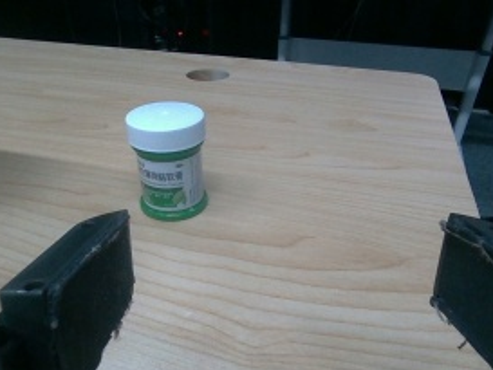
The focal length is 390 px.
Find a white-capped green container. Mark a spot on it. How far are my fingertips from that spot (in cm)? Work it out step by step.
Where the fingertips would meet: pixel (276, 239), depth ≈ 11.2 cm
White-capped green container: pixel (165, 123), depth ≈ 19.1 cm
Forward = object depth − fingertip depth = 19.1 − 11.2 = 7.9 cm
Right of the fingertips ≈ -4.8 cm
Down from the fingertips ≈ -5.2 cm
Distance = √(forward² + right² + down²) = √(7.9² + (-4.8)² + (-5.2)²) = 10.6 cm
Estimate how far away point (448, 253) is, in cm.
8.9
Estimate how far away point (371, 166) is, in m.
0.271
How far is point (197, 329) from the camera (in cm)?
15.8
